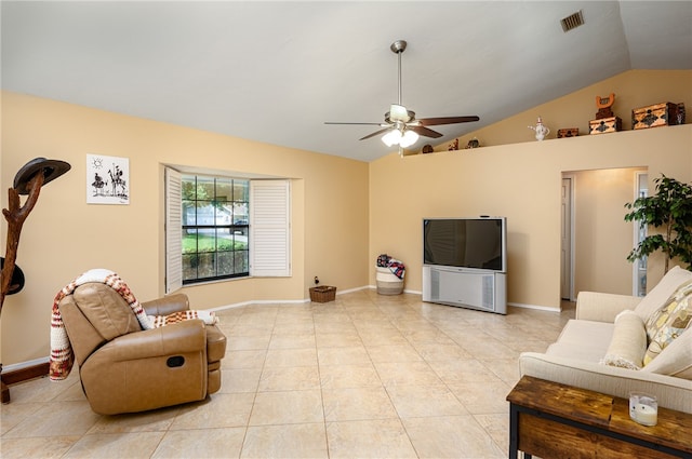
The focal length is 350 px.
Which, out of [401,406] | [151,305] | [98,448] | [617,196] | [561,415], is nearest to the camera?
[561,415]

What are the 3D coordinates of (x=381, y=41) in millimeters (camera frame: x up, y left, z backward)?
(1799, -336, -3301)

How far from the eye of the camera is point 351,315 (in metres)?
4.89

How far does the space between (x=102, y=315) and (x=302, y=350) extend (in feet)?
6.19

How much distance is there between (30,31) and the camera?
252 cm

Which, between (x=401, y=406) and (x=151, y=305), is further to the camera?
(x=151, y=305)

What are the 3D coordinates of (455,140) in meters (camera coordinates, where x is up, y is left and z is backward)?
(1.54, -1.91, -6.01)

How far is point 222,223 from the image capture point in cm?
537

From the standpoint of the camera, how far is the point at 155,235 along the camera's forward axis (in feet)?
13.1

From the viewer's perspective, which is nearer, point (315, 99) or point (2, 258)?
point (2, 258)

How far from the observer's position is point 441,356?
3379 mm

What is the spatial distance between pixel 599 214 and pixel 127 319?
20.7 ft

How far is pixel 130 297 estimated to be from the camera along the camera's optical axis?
8.00 feet

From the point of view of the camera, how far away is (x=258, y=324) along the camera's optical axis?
176 inches

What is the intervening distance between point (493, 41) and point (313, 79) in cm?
194

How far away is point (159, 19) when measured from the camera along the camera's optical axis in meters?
2.60

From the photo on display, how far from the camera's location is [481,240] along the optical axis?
5000mm

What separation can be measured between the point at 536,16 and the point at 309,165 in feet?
11.6

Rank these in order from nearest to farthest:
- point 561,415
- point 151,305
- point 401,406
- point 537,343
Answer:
point 561,415 < point 401,406 < point 151,305 < point 537,343

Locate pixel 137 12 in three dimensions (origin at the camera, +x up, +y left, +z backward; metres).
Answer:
(1.58, 1.51, -2.51)

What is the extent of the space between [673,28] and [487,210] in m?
2.88

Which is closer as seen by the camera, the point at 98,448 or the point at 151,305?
the point at 98,448

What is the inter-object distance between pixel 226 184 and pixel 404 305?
3401mm
